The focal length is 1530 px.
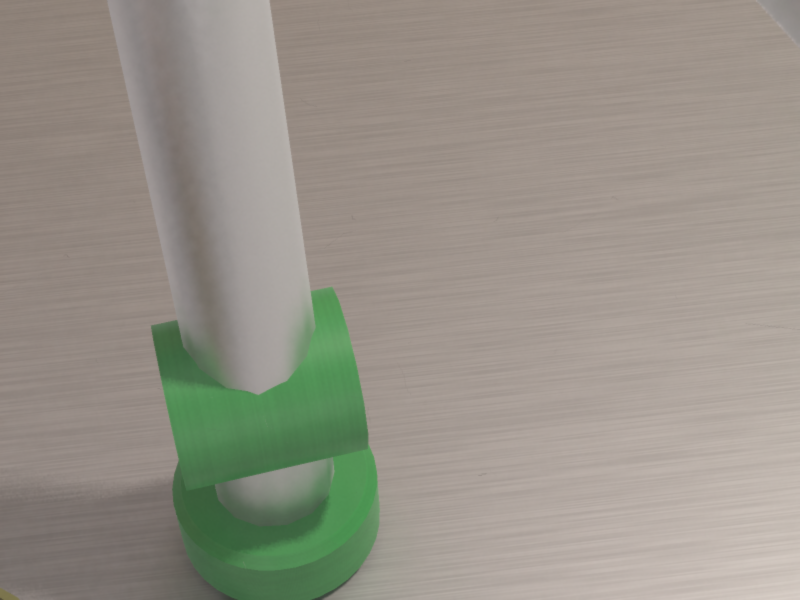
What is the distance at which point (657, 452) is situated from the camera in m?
0.65

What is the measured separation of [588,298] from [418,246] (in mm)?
85

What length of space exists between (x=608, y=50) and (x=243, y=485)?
1.178ft

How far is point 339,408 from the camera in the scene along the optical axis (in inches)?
21.04

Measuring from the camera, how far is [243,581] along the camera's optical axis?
0.59 meters

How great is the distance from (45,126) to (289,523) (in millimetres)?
301

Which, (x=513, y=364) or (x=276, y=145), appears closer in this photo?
(x=276, y=145)

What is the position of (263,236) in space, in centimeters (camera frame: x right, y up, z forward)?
(-4.4, 2.0, 48.8)

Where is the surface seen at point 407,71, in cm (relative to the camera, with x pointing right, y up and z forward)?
(0.4, 12.0, 80.7)

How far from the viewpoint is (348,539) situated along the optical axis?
1.927ft

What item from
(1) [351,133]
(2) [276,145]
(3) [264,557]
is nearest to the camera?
(2) [276,145]

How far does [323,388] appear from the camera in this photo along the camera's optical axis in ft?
1.75

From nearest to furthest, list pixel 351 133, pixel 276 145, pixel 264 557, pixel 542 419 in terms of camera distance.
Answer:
pixel 276 145 < pixel 264 557 < pixel 542 419 < pixel 351 133

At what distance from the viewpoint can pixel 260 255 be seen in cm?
49.2

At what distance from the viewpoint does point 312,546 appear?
1.907 feet

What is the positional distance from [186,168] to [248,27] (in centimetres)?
5.0

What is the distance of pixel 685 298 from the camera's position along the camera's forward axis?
27.58 inches

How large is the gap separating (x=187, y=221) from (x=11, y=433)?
0.22m

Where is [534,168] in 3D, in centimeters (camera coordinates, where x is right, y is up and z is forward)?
(6.7, 6.5, 75.8)

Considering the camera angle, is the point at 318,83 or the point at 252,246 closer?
the point at 252,246

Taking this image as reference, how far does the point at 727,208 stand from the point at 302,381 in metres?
0.29

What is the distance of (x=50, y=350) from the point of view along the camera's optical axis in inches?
27.24
